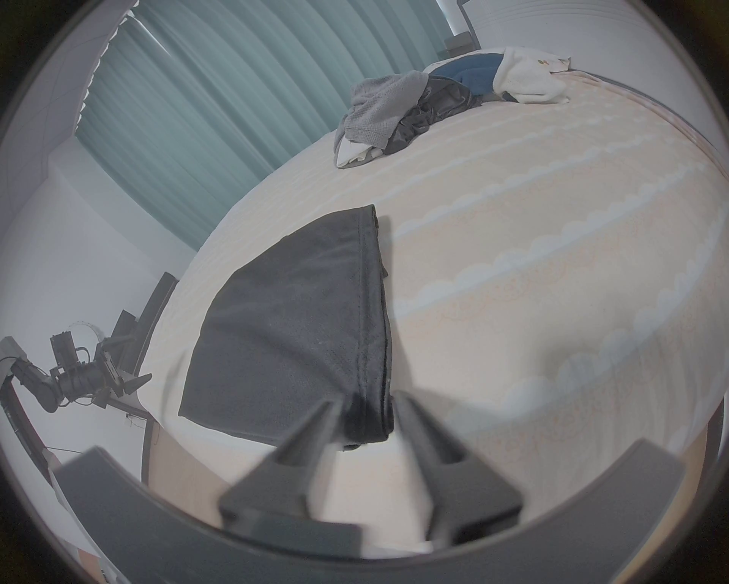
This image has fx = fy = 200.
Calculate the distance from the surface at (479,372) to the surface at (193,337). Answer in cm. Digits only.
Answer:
46.6
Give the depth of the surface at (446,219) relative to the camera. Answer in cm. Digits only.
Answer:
15.4
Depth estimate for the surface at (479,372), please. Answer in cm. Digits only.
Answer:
8.7
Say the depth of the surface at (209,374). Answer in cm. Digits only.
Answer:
20.6
